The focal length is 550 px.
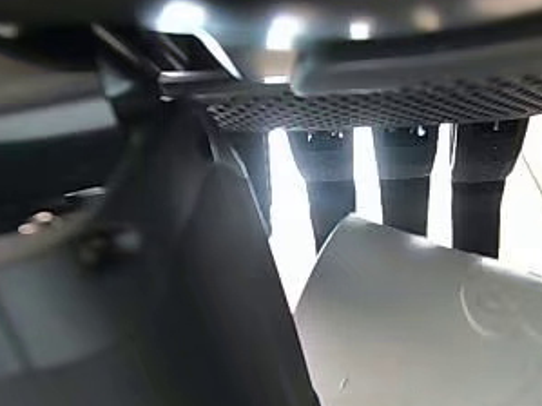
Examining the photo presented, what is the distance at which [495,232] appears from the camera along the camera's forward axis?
0.120 meters

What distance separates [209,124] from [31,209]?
0.021m

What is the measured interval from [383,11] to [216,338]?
0.116 ft

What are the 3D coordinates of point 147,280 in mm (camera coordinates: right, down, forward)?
(-11, 7, 52)

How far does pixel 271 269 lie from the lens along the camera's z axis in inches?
2.73

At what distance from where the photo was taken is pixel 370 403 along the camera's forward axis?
88 millimetres

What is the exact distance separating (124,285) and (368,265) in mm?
61

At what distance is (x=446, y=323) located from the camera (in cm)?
9.1

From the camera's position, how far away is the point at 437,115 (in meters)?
0.086

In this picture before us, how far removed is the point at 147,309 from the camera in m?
0.052

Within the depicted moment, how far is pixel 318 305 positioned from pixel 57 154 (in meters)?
0.060

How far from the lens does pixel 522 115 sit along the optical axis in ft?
0.270

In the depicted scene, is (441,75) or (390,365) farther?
(390,365)

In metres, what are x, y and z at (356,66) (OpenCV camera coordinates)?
(0.009, -0.014, 0.056)

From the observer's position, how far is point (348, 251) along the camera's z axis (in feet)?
0.355

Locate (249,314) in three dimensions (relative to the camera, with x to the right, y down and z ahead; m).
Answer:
(-0.002, 0.013, 0.061)

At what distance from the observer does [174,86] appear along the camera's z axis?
0.067 metres

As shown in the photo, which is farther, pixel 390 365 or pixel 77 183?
pixel 390 365
